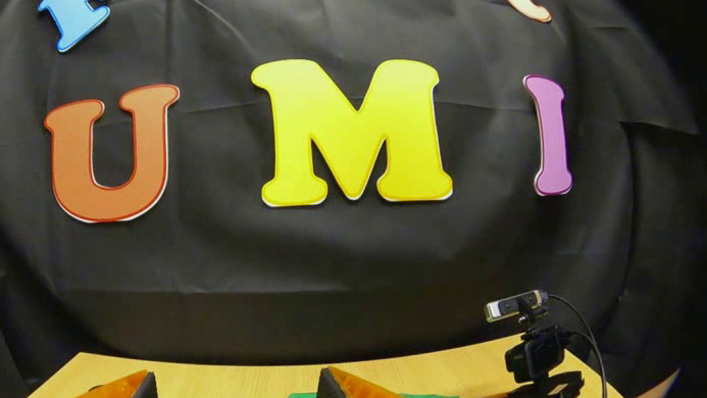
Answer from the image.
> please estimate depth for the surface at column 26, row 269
39.0 cm
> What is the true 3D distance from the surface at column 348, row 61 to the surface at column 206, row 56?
25.2 cm
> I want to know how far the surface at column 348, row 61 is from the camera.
54.7 cm
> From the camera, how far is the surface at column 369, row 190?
54.9 cm
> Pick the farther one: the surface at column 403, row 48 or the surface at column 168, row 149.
the surface at column 403, row 48
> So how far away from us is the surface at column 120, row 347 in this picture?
45.8 cm
